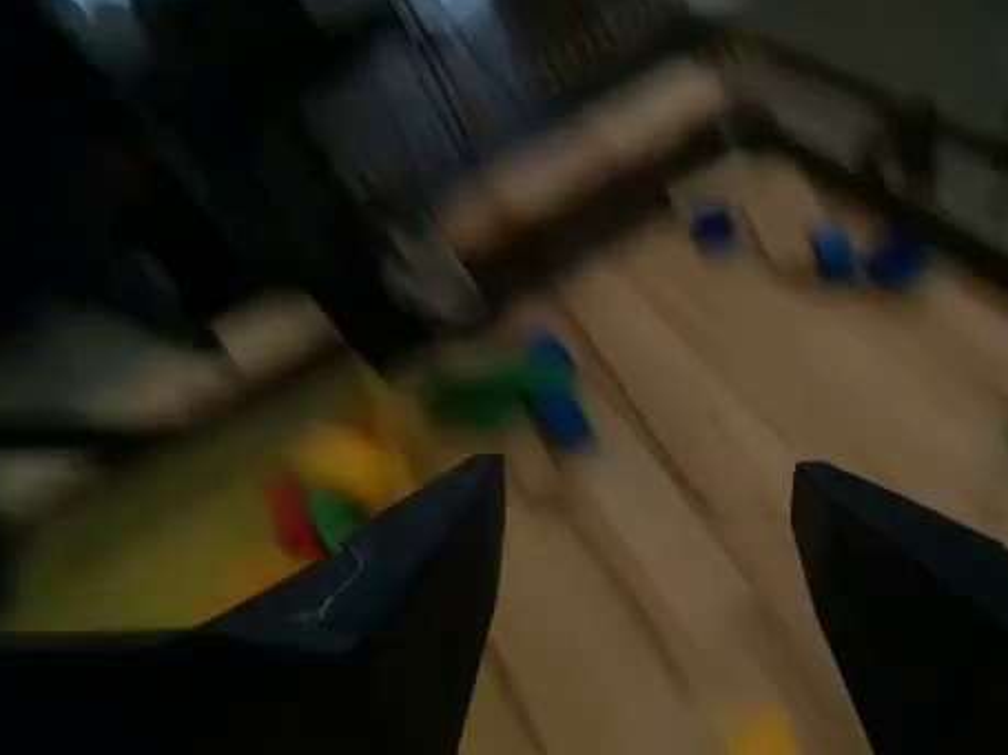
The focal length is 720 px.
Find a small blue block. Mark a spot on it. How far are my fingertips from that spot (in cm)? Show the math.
Where the fingertips would meet: at (658, 481), depth ≈ 10.9 cm
Small blue block: at (561, 419), depth ≈ 46.2 cm
Forward = object depth - fingertip depth = 46.2 - 10.9 = 35.3 cm
Right of the fingertips ≈ -2.8 cm
Down from the fingertips ≈ 2.0 cm
Total distance = sqrt(forward^2 + right^2 + down^2) = sqrt(35.3^2 + (-2.8)^2 + 2.0^2) = 35.5 cm
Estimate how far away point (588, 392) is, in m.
0.505
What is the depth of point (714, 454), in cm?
44.5
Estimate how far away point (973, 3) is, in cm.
217.5
